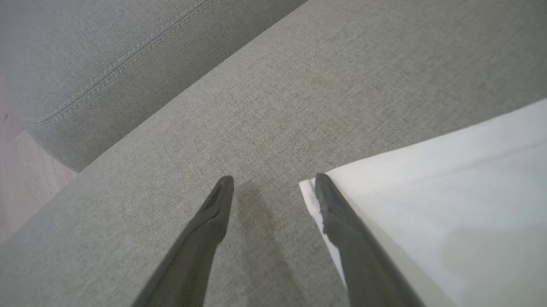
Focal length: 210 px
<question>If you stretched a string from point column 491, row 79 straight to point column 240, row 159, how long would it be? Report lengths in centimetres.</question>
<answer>13</answer>
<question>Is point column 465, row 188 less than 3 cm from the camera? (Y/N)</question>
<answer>N</answer>
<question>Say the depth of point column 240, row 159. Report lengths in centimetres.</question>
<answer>11</answer>
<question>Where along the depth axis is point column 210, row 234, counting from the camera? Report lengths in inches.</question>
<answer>3</answer>
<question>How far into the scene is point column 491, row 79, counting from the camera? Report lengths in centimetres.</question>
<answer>10</answer>
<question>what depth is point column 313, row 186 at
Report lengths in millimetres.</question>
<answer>99</answer>
